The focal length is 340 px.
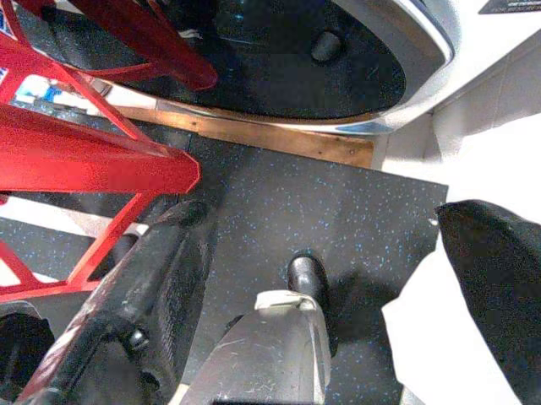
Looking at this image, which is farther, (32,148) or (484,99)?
(484,99)

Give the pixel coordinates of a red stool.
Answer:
(85,160)

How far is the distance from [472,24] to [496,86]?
13.97 inches

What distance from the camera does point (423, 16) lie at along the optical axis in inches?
7.57

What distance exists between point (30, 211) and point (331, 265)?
0.60m

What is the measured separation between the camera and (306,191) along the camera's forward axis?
2.075ft

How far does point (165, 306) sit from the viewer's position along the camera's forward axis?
0.06 meters

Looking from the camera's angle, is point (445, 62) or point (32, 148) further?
point (32, 148)

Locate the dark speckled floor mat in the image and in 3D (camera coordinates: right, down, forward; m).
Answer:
[338,202], at (0.123, 0.007, 0.625)

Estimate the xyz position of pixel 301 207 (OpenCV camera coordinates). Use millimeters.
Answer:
(56, 16, 633)

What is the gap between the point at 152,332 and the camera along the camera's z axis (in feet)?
0.20

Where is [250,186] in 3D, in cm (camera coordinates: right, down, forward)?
(-3.9, -2.5, 64.5)

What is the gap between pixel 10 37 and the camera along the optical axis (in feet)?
1.49

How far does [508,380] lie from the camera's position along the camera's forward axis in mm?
71

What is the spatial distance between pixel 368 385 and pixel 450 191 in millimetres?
380

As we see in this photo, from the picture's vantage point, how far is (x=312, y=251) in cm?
63.0

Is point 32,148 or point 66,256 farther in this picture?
point 66,256

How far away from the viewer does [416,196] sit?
61.0 centimetres

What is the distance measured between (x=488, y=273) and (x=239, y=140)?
640 mm
